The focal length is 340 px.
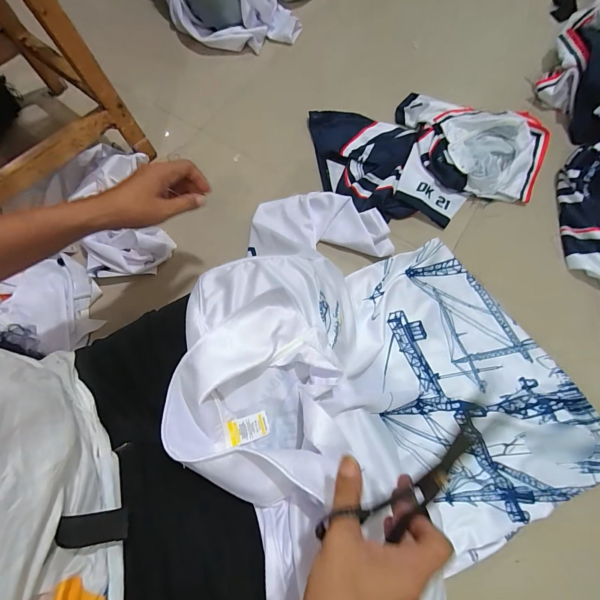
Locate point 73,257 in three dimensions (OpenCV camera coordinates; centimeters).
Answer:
(-42.8, -8.1, 63.6)

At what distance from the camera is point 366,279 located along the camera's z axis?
2.031ft

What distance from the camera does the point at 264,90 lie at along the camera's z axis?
2.490ft

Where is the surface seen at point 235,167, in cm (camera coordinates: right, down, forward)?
(-13.7, -28.3, 72.2)

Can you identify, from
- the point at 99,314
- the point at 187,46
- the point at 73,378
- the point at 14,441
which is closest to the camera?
the point at 14,441

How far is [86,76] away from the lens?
534mm

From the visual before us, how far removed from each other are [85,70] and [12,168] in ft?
0.63

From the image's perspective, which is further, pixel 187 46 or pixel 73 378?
pixel 187 46

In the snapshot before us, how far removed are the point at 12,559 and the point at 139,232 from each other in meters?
0.49

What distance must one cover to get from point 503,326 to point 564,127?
1.744 ft

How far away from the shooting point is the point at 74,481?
1.002ft

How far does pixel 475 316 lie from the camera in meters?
0.60

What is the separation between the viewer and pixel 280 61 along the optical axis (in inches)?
31.81

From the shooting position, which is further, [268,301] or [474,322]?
[474,322]

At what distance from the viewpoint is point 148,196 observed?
42.0 cm

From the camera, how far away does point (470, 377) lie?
566 mm

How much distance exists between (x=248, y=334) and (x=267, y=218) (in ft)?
0.98

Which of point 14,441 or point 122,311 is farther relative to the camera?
point 122,311

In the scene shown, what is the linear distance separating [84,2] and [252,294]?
113.7 centimetres

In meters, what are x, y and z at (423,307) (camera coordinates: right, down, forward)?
(0.220, 0.013, 0.603)

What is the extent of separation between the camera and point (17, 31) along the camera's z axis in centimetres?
63.0

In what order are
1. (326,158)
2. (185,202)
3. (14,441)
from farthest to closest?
1. (326,158)
2. (185,202)
3. (14,441)

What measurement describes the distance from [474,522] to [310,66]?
3.185 feet
